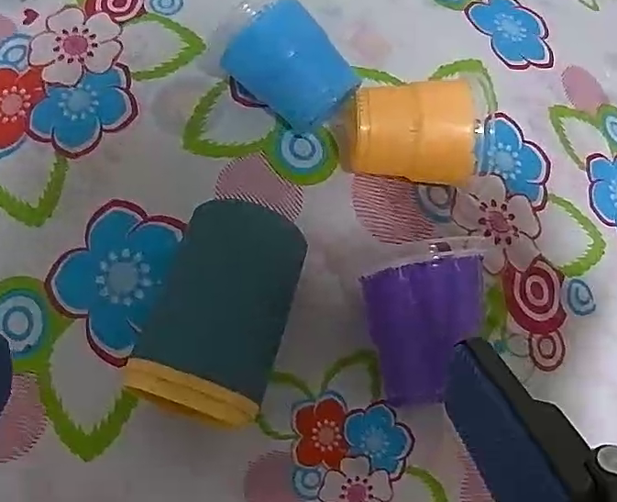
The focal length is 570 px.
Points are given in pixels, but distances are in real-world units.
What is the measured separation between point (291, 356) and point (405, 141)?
0.138 m

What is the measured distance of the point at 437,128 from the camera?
31.6 centimetres

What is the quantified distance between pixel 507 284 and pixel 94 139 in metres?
0.285

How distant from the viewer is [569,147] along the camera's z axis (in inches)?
16.15

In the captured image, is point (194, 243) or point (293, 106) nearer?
point (194, 243)

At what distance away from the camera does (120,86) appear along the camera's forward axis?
1.169ft

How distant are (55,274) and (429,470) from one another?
0.243 meters

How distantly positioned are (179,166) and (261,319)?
0.125 meters

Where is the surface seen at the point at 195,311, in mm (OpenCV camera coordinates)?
(-52, 29, 260)

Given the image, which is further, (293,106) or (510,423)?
(293,106)

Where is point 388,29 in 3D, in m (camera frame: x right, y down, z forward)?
(0.067, -0.172, 0.420)

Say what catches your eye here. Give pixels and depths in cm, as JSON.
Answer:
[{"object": "blue cup", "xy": [287, 60], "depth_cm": 32.2}, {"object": "dark teal cup", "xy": [227, 298], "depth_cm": 26.6}, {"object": "orange cup", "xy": [416, 128], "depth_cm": 31.9}, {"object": "purple cup", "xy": [419, 317], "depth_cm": 27.3}]

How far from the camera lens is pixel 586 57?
0.457 meters

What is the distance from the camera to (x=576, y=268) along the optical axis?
370mm

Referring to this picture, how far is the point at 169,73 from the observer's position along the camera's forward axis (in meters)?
0.367

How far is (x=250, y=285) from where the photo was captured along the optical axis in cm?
27.4

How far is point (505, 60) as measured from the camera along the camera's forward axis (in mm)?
432

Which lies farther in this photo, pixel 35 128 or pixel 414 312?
pixel 35 128
